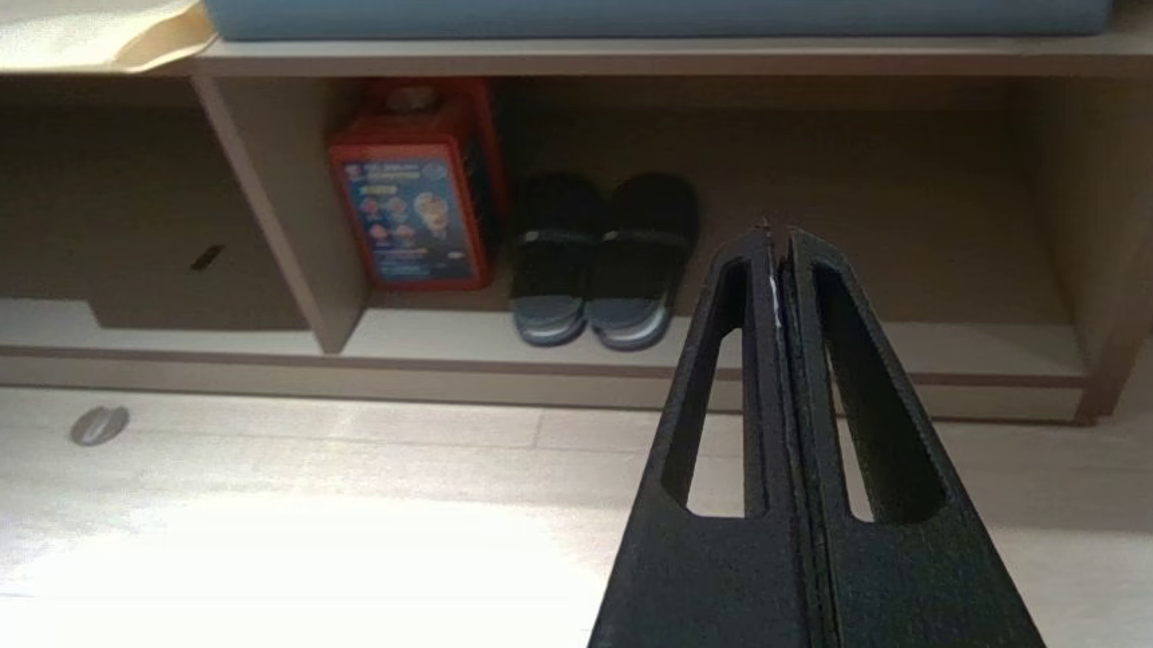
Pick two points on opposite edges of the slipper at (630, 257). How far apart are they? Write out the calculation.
Actual span ≈ 10.1 cm
Edge pixels: (598, 248), (682, 274)
Span in the image = √((682 − 598)² + (274 − 248)²) = 88 px
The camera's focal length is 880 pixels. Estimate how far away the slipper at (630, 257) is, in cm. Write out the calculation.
Distance = focal length × actual span ÷ span in the image = 880 × 10.1 ÷ 88 = 101.0 cm
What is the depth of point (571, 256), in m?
0.988
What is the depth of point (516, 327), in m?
0.940
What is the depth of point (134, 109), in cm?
131.2
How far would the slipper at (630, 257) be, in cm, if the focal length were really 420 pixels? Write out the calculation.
Distance = focal length × actual span ÷ span in the image = 420 × 10.1 ÷ 88 = 48.2 cm
